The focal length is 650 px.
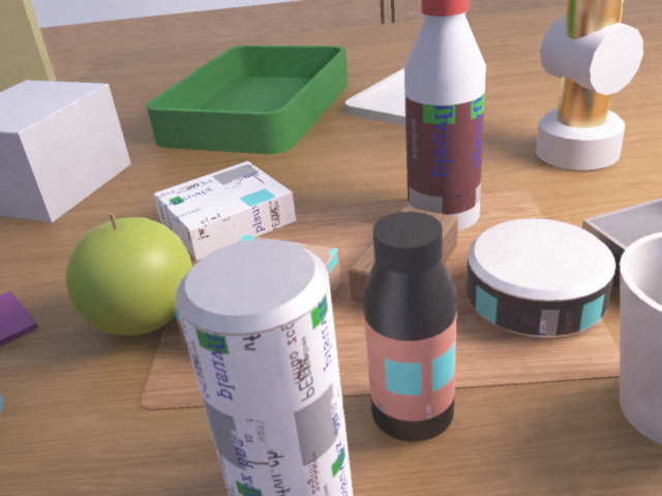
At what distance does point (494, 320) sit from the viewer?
382 mm

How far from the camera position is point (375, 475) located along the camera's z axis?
30.8cm

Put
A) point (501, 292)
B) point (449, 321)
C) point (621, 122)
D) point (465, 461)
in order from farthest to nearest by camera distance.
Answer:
point (621, 122)
point (501, 292)
point (465, 461)
point (449, 321)

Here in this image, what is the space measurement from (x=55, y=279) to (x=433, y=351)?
312 mm

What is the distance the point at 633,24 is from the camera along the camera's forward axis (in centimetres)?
88.4

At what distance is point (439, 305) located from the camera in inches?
11.09

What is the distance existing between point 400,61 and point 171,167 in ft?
1.195

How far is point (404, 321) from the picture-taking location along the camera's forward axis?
0.280 meters

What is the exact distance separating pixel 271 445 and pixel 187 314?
5.9cm

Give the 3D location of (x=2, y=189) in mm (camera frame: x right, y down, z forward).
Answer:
(-279, -50, 549)

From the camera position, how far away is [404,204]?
52.3 centimetres

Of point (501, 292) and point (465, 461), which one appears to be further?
point (501, 292)

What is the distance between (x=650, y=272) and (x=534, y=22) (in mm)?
720

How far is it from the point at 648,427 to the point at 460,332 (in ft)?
0.371

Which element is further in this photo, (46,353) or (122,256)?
(46,353)

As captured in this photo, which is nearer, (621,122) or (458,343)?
(458,343)

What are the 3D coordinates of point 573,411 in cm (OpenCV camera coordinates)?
(12.4, 8.4, 33.0)

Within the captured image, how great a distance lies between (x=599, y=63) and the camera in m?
0.490

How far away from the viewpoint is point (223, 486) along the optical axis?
1.021 feet

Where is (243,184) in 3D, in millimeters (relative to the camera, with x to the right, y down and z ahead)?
(-70, -51, 517)

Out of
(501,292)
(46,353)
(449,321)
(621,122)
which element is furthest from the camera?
(621,122)

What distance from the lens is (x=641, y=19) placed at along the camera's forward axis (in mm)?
901

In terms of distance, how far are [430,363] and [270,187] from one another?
9.97 inches
